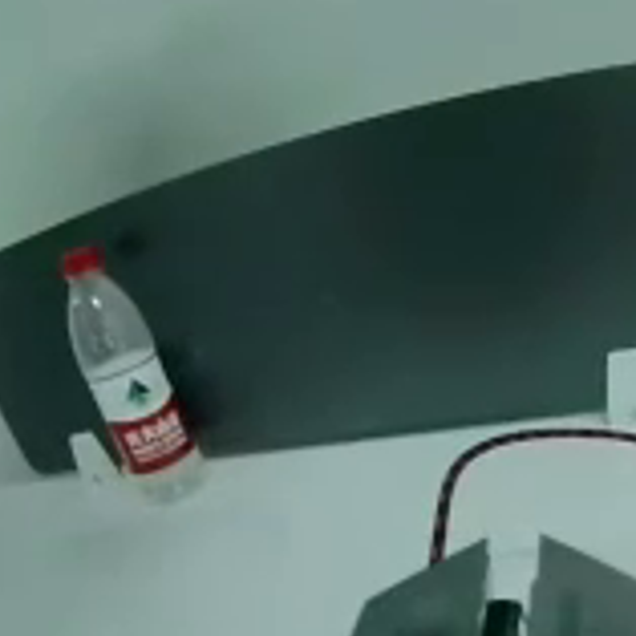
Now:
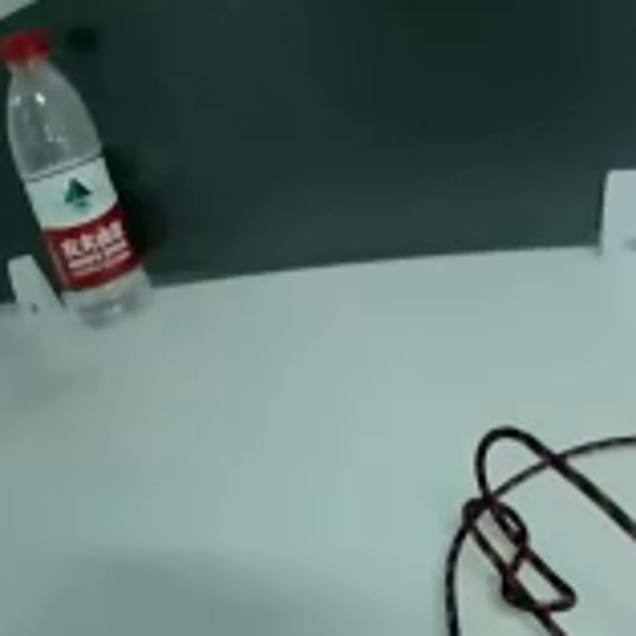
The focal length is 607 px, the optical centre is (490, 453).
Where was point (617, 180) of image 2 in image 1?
[617, 358]
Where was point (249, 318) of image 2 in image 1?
[298, 498]
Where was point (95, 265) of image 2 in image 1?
[155, 452]
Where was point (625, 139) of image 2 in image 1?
[622, 322]
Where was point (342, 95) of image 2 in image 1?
[369, 297]
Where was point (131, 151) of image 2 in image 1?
[180, 344]
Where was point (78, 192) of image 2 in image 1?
[139, 390]
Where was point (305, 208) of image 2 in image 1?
[342, 393]
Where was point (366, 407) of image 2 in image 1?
hidden
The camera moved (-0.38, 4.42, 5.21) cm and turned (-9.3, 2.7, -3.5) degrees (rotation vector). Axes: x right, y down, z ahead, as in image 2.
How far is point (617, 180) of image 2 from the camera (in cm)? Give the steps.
In image 1: (617, 358)
Lens distortion: too large to triangulate
Depth by eye ≈ 37.4 cm
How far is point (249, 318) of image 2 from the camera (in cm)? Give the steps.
In image 1: (298, 498)
Lens distortion: too large to triangulate
Depth by eye ≈ 39.3 cm
